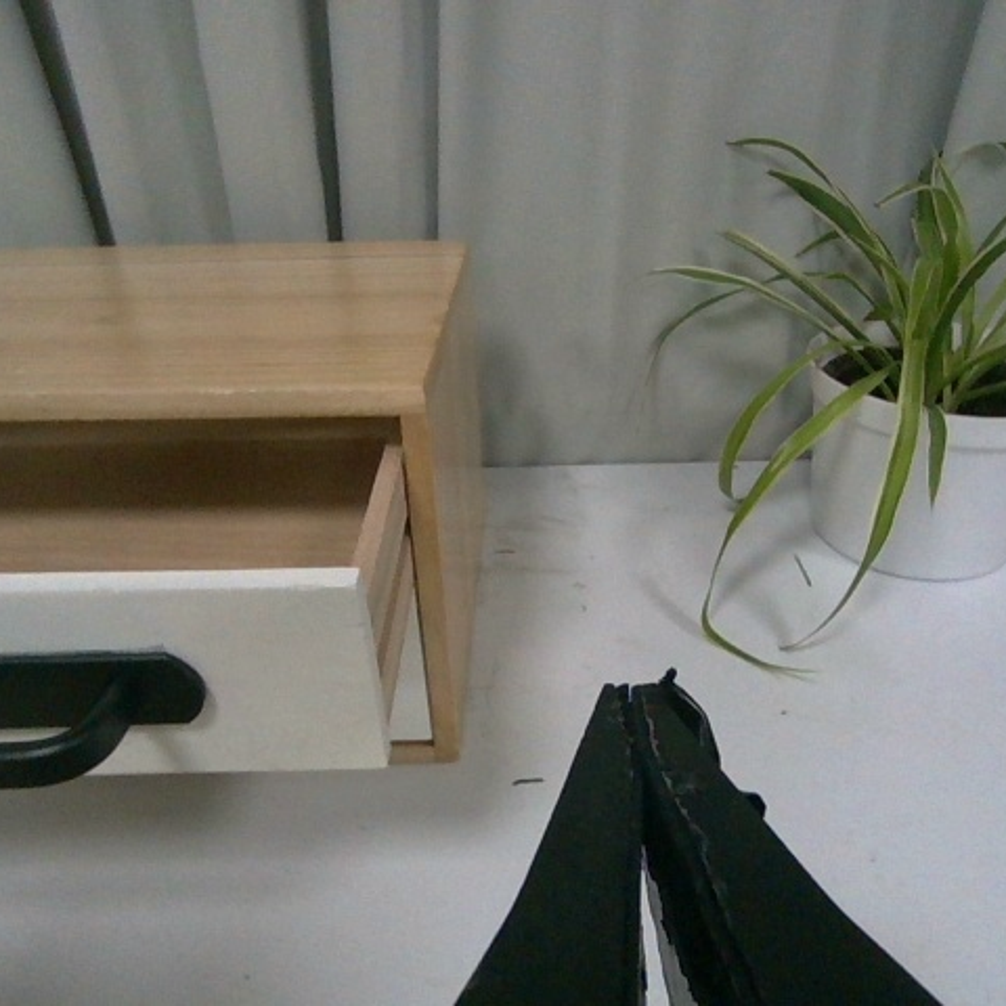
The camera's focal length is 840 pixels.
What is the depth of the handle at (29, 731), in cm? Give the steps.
Physical size: about 3.8 cm
Edge pixels: (27, 657), (31, 785)
Apparent size = sqrt((31 - 27)^2 + (785 - 657)^2) = 128 px
Depth = focal length * physical size / apparent size = 840 * 3.8 / 128 = 24.9 cm
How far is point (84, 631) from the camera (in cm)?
24.3
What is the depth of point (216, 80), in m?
0.535
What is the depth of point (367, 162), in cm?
57.4
